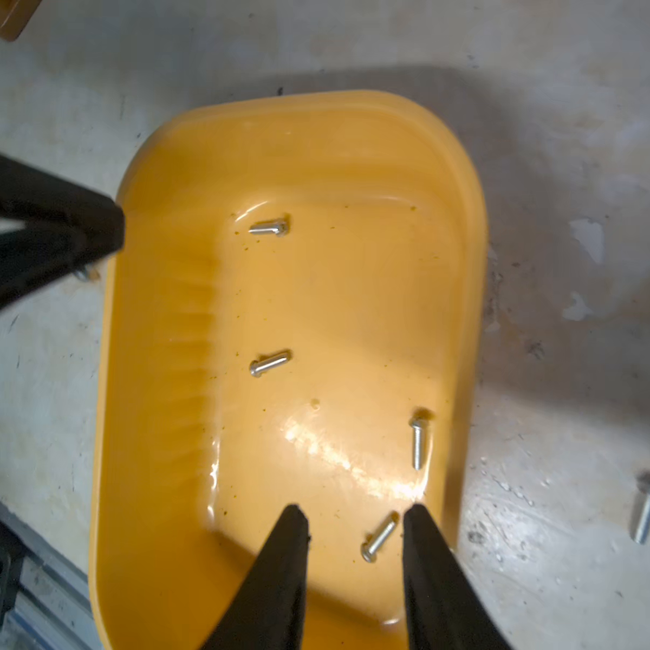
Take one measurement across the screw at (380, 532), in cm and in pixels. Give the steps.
Real size ≈ 2.9 cm
Edges: (364, 559), (394, 511)
Apparent size = √((394 - 364)² + (559 - 511)²) = 57 px
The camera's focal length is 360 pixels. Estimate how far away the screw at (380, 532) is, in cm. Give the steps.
Depth = focal length · real size / apparent size = 360 · 2.9 / 57 = 18.3 cm
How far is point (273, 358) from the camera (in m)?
0.205
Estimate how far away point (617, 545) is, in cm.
15.1
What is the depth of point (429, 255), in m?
0.176
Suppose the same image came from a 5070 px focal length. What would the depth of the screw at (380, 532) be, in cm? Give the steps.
Depth = focal length · real size / apparent size = 5070 · 2.9 / 57 = 257.9 cm
